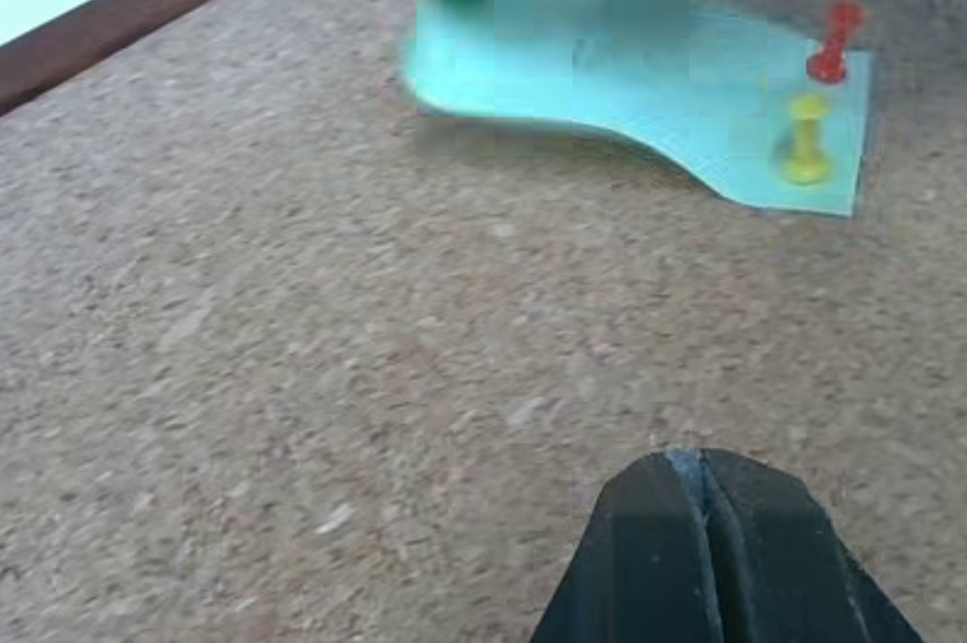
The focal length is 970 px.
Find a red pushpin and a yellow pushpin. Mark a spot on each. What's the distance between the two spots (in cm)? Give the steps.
Red pushpin: at (824, 66), depth ≈ 16.8 cm
Yellow pushpin: at (809, 169), depth ≈ 15.0 cm
Offset across the image ≈ 2.3 cm
Depth offset = 16.8 − 15.0 = 1.8 cm
Straight-line distance = √(offset across the image² + depth offset²) = √(2.3² + 1.8²) = 2.9 cm
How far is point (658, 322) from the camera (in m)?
0.128
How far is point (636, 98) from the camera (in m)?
0.160
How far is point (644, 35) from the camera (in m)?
0.171
